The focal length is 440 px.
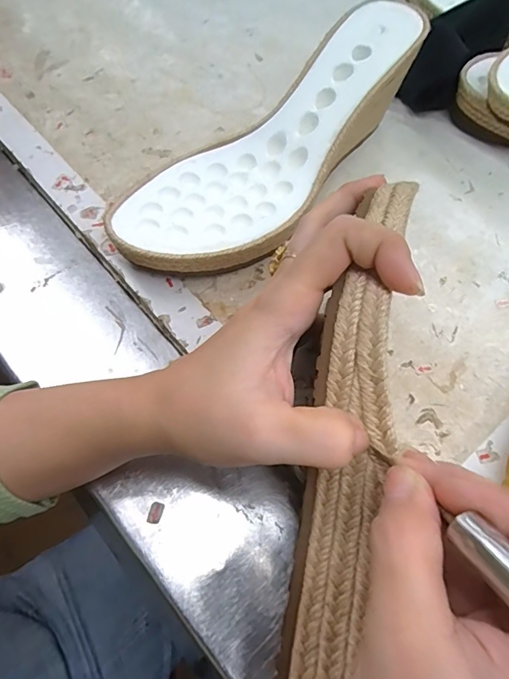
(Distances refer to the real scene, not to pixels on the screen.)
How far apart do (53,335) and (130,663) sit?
0.877 ft

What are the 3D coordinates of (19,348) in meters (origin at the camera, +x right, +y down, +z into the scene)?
(-0.151, 0.006, 0.284)

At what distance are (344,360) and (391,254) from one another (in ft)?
0.145

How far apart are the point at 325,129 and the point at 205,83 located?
14.8 cm

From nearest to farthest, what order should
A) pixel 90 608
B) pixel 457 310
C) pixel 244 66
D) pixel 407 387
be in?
1. pixel 407 387
2. pixel 457 310
3. pixel 90 608
4. pixel 244 66

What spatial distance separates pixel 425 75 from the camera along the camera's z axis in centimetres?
35.5

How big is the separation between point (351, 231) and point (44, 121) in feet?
0.984

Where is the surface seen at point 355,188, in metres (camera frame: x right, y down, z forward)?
(0.048, -0.072, 0.215)

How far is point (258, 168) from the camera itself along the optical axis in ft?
0.981

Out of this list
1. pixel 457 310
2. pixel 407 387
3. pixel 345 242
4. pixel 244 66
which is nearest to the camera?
pixel 345 242

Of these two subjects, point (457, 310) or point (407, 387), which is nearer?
point (407, 387)

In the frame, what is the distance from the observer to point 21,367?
27.8cm

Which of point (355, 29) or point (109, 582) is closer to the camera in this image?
point (355, 29)

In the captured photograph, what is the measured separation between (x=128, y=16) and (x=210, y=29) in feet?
0.275

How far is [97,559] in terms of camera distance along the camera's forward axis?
38.0 centimetres

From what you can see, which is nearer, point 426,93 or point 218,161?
point 218,161

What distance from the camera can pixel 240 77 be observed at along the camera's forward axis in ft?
1.280

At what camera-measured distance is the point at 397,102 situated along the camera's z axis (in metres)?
0.378

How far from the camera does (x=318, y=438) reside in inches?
6.02

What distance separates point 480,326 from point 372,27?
0.215 metres

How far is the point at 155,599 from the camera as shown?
0.369 metres

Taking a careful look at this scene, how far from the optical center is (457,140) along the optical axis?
0.358m

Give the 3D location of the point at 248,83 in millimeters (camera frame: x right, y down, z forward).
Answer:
(-5, -222, 387)
